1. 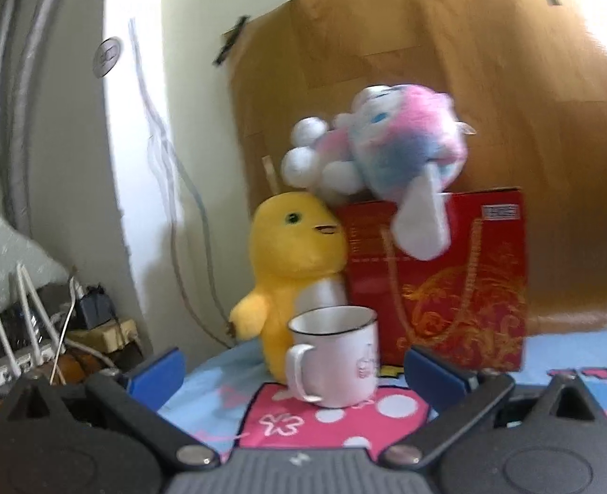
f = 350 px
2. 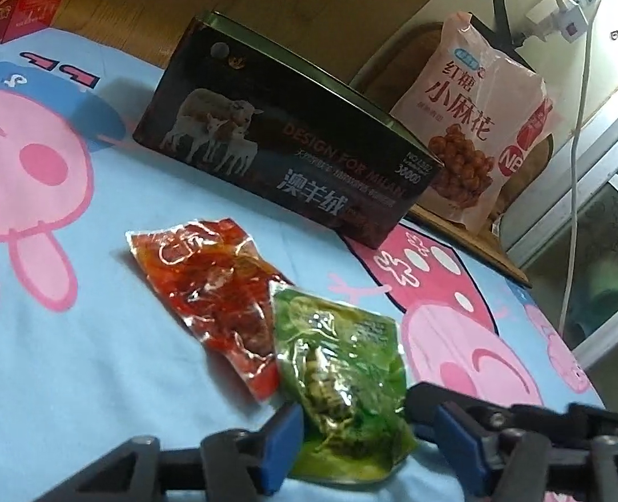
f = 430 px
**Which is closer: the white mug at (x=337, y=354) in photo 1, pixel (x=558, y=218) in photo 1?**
The white mug at (x=337, y=354) in photo 1, I think.

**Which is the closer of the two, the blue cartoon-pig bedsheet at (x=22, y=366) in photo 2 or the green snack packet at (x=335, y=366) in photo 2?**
It looks like the blue cartoon-pig bedsheet is nearer.

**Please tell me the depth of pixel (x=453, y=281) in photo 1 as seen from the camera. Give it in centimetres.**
Roughly 34.7 centimetres from the viewpoint.

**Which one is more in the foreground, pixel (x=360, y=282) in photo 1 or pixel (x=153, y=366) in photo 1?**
Pixel (x=153, y=366) in photo 1 is in front.

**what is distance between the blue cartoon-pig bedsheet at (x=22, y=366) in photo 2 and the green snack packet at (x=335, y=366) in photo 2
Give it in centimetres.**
They're about 11.5 centimetres apart.

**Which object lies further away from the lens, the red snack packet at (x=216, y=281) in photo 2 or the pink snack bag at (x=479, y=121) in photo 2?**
I think the pink snack bag.

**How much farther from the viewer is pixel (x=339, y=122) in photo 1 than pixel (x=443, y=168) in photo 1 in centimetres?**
It's 8.7 centimetres deeper.

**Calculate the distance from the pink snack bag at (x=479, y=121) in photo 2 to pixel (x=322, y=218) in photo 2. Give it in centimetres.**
It's about 29.3 centimetres.

